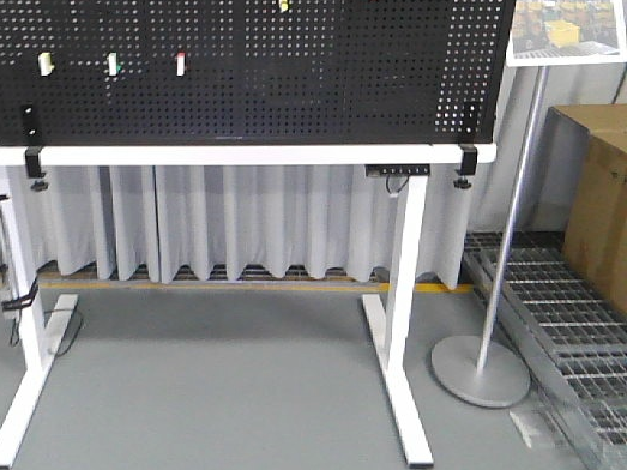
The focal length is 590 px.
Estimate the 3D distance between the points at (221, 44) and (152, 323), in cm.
119.7
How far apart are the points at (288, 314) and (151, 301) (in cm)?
49.4
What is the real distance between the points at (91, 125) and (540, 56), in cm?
98.3
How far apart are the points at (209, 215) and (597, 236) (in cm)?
121.8
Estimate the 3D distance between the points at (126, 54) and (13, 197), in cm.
62.6
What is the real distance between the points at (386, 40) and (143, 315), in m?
1.358
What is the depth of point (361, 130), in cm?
117.4
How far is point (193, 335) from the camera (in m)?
1.940
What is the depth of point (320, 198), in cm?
200.0
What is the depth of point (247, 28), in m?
1.085
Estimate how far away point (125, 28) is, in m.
1.071
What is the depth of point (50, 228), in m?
2.201
